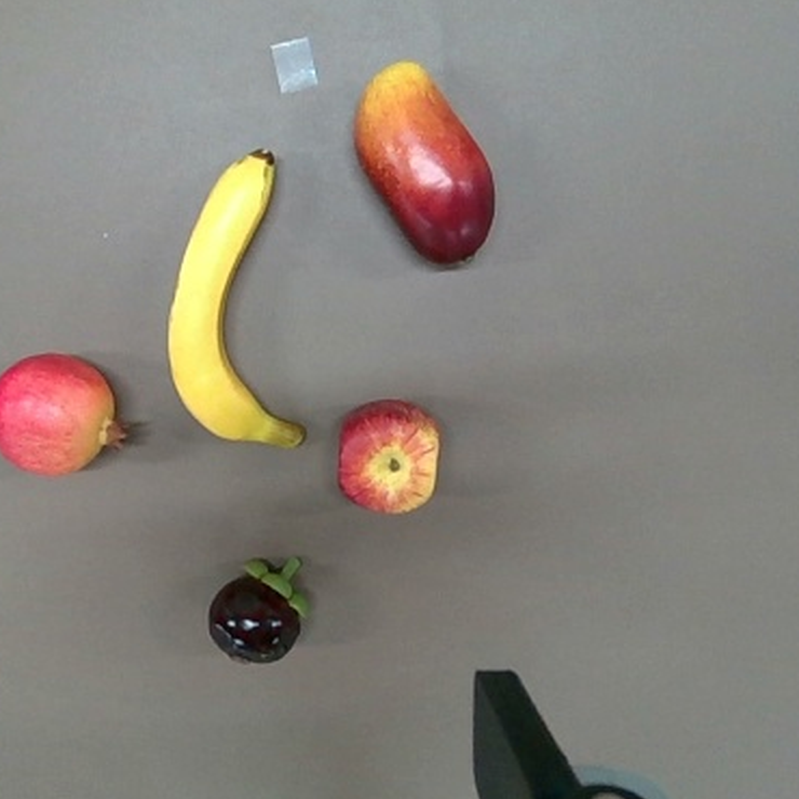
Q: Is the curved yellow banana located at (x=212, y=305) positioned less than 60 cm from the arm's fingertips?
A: yep
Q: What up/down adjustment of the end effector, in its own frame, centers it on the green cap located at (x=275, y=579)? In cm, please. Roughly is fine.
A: down by 11 cm
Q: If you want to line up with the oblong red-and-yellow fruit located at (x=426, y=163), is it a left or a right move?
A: right
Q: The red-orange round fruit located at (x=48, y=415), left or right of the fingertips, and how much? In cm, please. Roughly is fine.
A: left by 13 cm
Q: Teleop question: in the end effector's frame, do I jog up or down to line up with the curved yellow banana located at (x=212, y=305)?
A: up
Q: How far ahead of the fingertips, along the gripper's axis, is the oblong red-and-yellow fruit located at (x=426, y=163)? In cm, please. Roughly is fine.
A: 32 cm
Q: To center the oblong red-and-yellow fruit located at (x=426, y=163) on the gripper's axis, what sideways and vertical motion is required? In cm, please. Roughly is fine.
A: right by 9 cm, up by 16 cm
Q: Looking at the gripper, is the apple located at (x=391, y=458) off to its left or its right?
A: right
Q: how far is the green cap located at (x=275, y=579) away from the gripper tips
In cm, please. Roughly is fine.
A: 40 cm
